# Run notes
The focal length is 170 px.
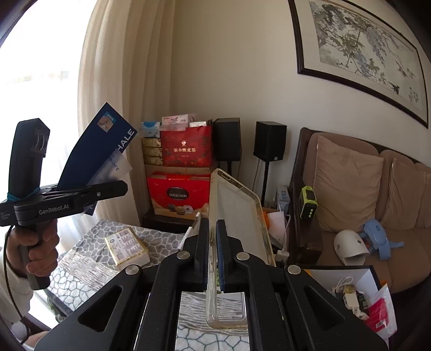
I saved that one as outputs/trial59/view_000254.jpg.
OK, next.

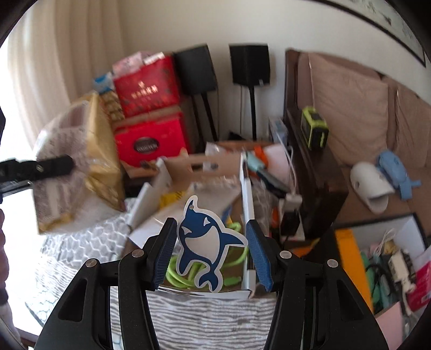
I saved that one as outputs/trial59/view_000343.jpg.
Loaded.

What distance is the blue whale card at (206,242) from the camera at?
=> Depth: 11.7 cm.
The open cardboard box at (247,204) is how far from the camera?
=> It's 22.9 cm away.
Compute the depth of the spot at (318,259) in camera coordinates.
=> 17.6 cm or so.
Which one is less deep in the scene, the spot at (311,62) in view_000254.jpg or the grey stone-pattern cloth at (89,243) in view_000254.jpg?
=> The nearer one is the grey stone-pattern cloth at (89,243) in view_000254.jpg.
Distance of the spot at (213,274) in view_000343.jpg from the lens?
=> Roughly 10.5 cm from the viewpoint.
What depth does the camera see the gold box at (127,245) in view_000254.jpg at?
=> Its depth is about 38.4 cm.
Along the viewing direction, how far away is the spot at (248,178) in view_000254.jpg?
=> About 117.0 cm from the camera.
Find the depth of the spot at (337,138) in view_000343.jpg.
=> Looks like 54.6 cm.
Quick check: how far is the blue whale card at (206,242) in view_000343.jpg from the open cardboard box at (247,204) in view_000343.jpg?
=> That's roughly 12.5 cm.
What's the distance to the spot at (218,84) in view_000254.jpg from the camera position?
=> 100.5 cm.
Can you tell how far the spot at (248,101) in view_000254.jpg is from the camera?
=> I'd say 100.9 cm.
